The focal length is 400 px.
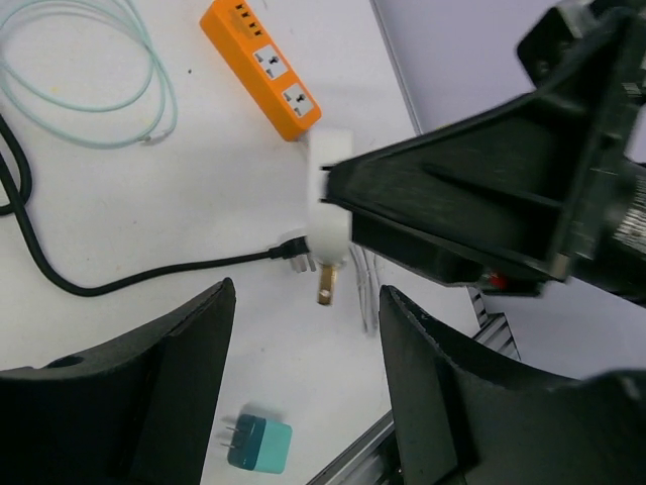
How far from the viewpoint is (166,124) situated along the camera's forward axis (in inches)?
14.48

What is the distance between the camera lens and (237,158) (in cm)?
41.3

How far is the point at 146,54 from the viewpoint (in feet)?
1.214

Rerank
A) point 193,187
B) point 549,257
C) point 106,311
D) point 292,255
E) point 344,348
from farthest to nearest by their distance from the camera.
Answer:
point 344,348 → point 292,255 → point 193,187 → point 106,311 → point 549,257

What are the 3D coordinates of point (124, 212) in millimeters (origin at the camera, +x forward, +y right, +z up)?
(326, -163, 27)

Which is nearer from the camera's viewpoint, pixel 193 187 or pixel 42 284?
pixel 42 284

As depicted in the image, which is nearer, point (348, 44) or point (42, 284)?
point (42, 284)

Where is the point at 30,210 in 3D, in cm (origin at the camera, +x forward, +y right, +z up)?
(28.3, -21.1, 2.5)

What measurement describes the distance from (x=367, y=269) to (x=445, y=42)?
0.444 meters

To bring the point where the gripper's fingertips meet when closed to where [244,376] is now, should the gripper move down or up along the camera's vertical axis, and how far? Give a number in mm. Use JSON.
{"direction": "down", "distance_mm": 104}

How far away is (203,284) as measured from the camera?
0.357 meters

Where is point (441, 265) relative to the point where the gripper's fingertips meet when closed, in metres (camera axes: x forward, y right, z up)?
(0.057, 0.068, 0.007)

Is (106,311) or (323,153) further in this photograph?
(106,311)

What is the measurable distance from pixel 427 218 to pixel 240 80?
366 millimetres

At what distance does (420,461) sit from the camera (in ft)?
0.292

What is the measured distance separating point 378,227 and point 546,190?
3.36 inches

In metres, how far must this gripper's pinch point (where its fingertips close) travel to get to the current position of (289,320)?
0.269

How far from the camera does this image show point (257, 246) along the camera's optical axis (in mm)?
405

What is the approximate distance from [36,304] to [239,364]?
0.550 feet

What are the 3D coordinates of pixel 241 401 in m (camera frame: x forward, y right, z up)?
(0.357, -0.072, -0.142)

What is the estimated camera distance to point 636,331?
0.579 m

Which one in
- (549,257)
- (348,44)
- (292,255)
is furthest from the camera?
(348,44)

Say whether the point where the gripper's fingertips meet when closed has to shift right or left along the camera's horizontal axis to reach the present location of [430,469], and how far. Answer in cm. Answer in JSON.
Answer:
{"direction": "right", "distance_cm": 2.9}

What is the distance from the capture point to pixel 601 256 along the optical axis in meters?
0.163

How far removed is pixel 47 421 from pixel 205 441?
0.244 feet

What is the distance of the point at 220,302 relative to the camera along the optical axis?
0.427 feet

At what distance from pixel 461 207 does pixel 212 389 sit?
10.3 cm
